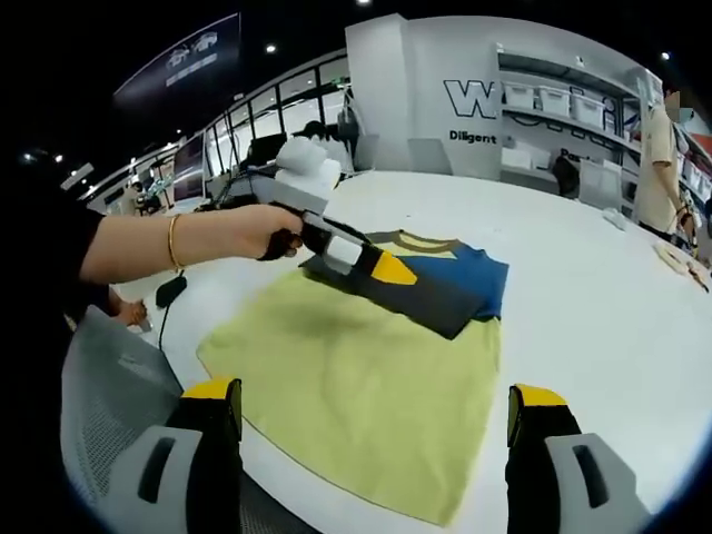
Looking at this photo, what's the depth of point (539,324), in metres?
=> Close to 0.252 metres.
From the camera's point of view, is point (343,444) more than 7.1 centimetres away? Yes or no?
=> Yes.
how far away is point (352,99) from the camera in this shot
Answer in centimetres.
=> It's about 203.5 centimetres away.
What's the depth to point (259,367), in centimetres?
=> Point (259,367) sits about 25.0 centimetres away.
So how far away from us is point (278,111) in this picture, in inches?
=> 129.3 inches from the camera.
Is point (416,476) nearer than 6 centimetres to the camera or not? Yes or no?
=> No.
